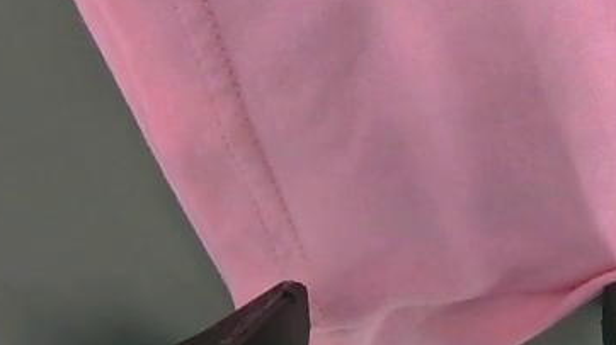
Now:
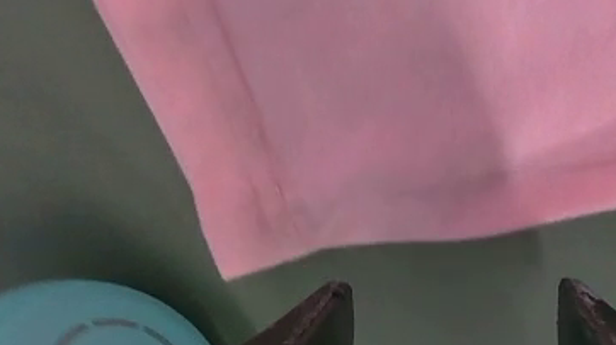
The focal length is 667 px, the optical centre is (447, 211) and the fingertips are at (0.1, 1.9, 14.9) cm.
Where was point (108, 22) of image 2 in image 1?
[156, 155]
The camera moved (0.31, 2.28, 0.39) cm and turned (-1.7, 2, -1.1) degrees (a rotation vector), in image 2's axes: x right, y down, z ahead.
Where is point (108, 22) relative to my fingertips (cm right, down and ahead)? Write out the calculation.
Same point in image 1: (156, 155)
Lens distortion: small
Without the rotation = (156, 155) rotated by (1.7, -2, 1.1) degrees = (128, 128)
Disparity in y = 128 - 22 = 106 px
Pixels from centre = 128 - 211 = -83 px
Depth = (focal length × move down - pixels from centre × move ahead) / disparity = (667 × 2.28 - (-83) × 0.39) / 106 = (1520.76 - (-32.37)) / 106 = 1553.13 / 106 = 14.7 cm
Right of the camera = (x - centre x) × depth / focal length = (108 - 447) × 14.7 / 667 = -7.5 cm
Down from the camera = (y - centre y) × depth / focal length = (22 - 211) × 14.7 / 667 = -4.2 cm
From the fingertips = (right, down, depth) - fingertips = (-7.5, -4.2, 14.7) - (0.1, 1.9, 14.9) = (-7.6, -6.1, -0.2) cm
Between the fingers? no
